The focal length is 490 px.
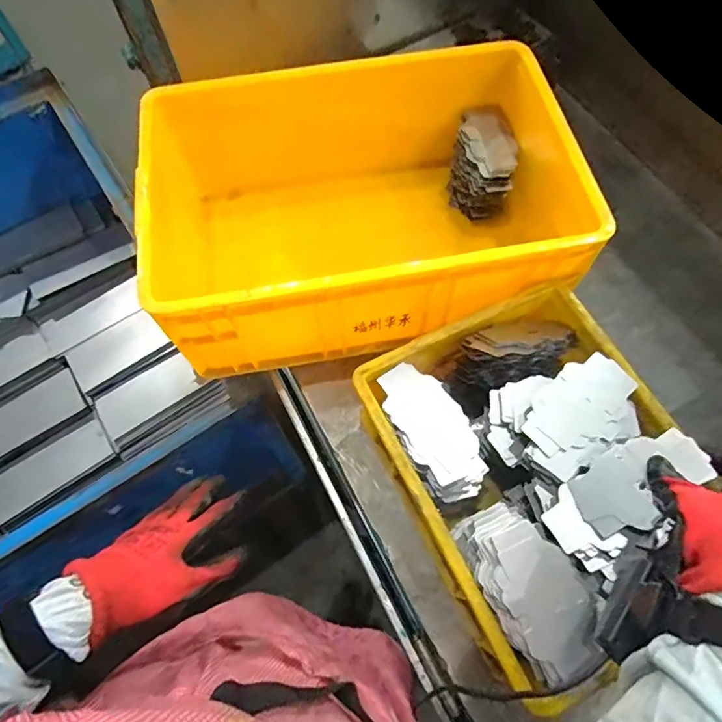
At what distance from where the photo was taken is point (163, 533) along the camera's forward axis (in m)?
0.41

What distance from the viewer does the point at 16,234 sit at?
3.869 feet

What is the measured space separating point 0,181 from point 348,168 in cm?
88.7

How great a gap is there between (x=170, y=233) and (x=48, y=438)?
76.5 centimetres

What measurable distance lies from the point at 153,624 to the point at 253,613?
30.2 centimetres

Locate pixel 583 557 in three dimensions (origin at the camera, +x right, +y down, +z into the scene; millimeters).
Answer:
(192, 169, 421)

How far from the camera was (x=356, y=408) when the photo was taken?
62.7 cm

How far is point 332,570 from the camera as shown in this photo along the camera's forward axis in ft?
4.14

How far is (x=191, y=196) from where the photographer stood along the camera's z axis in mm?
721

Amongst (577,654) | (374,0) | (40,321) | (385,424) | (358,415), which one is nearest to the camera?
(577,654)

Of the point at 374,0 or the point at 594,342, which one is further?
the point at 374,0

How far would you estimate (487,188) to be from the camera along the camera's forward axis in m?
0.67

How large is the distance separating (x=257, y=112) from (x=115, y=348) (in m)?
0.71

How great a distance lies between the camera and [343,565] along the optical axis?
1.26m

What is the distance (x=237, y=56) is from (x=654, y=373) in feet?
2.40

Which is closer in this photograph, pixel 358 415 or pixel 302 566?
pixel 358 415

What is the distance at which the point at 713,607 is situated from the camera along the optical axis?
31.2 cm

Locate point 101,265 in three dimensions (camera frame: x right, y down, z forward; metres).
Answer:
(-0.628, -0.232, 1.182)

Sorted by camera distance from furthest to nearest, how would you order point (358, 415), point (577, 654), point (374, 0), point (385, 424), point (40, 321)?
point (40, 321)
point (374, 0)
point (358, 415)
point (385, 424)
point (577, 654)

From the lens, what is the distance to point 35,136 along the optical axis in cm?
109.6

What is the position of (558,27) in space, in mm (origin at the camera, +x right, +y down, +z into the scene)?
(320, -540, 793)

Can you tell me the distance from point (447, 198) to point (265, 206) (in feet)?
0.93

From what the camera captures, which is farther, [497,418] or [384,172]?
[384,172]
